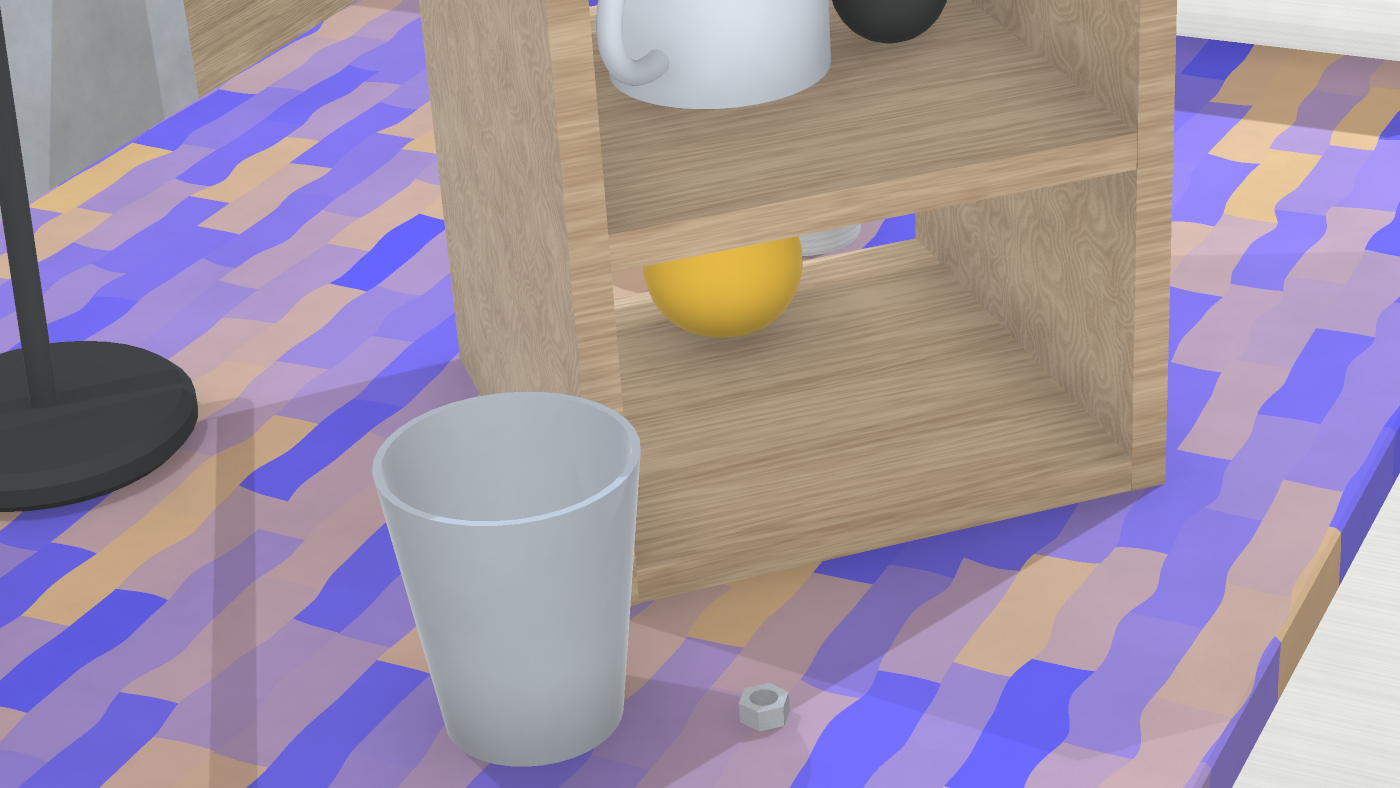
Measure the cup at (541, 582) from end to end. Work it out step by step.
Real size ≈ 13.0 cm
Edge pixels: (488, 395), (590, 749)
Apparent size = sqrt((590 - 488)^2 + (749 - 395)^2) = 368 px
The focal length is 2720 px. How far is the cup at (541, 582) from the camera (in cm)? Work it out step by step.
Distance = focal length * real size / apparent size = 2720 * 13.0 / 368 = 96.1 cm
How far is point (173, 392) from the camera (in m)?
1.18
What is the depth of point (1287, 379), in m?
1.16
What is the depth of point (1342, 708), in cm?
167.3
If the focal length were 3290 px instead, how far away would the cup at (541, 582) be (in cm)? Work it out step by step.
Distance = focal length * real size / apparent size = 3290 * 13.0 / 368 = 116.2 cm
